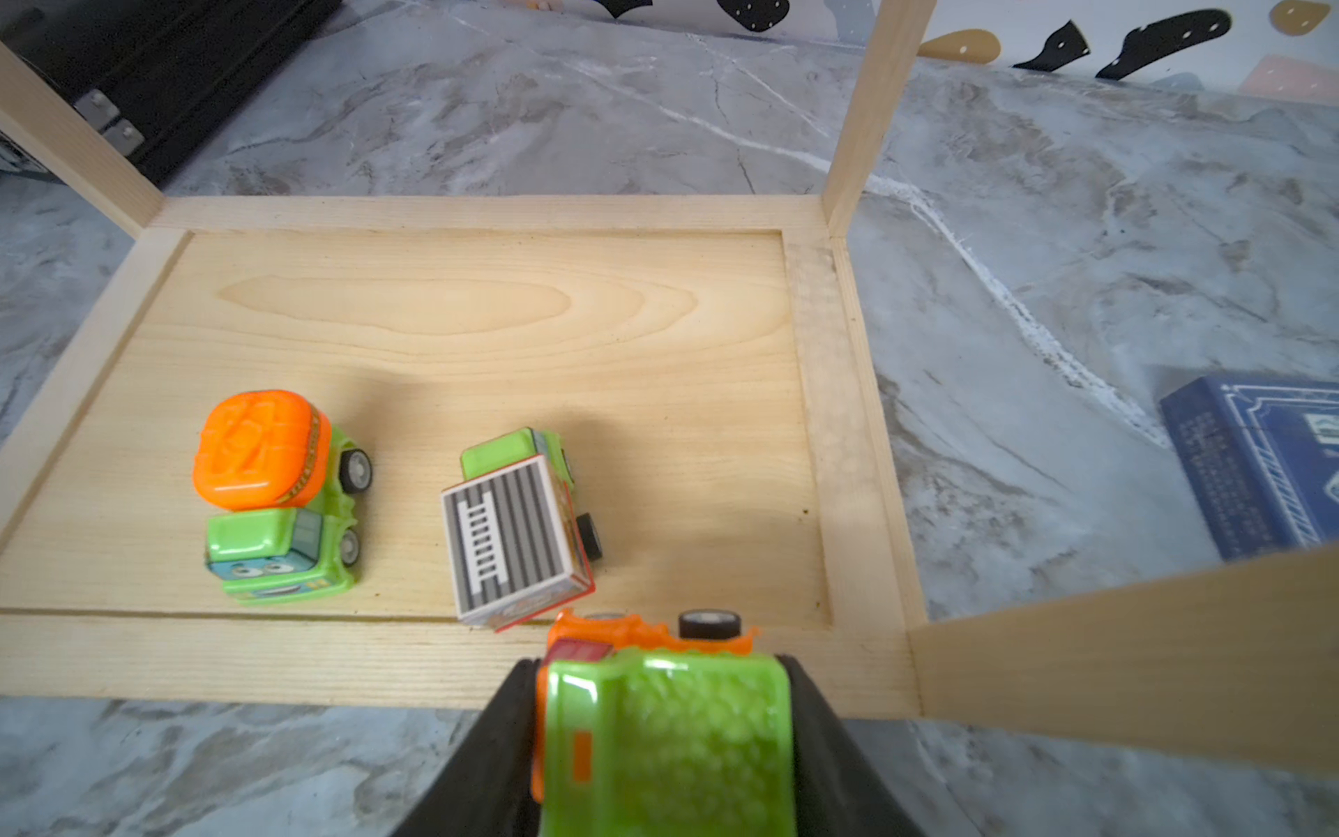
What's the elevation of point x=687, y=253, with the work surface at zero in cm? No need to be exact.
2 centimeters
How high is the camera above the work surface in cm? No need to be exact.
16 centimeters
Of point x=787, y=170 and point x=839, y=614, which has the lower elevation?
point x=787, y=170
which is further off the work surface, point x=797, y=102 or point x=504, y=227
point x=504, y=227
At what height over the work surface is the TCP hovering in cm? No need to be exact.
5 centimeters
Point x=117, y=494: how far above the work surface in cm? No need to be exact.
2 centimeters
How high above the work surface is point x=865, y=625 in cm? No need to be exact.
2 centimeters
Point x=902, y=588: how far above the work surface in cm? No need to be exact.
2 centimeters
